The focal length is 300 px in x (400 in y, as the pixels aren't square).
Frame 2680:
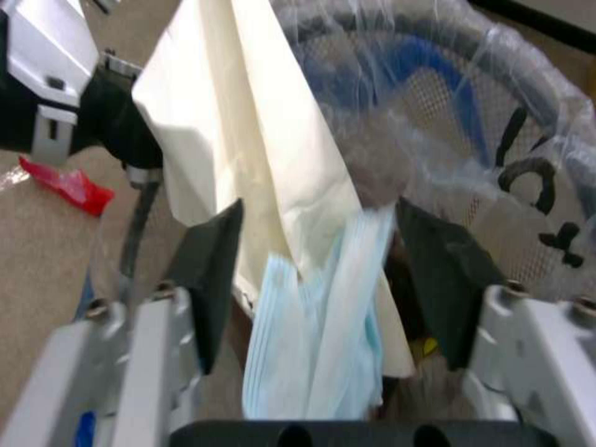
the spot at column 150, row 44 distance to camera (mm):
973
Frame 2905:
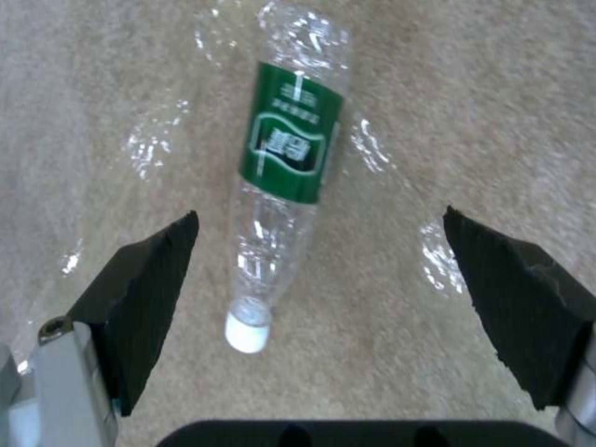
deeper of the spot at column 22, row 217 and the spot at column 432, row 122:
spot at column 22, row 217
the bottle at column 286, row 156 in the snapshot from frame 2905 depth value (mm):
186
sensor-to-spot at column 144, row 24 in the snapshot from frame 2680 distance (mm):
1039
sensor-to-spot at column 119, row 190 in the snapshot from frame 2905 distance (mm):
301
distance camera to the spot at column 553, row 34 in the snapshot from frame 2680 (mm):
1193
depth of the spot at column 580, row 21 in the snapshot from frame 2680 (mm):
1142
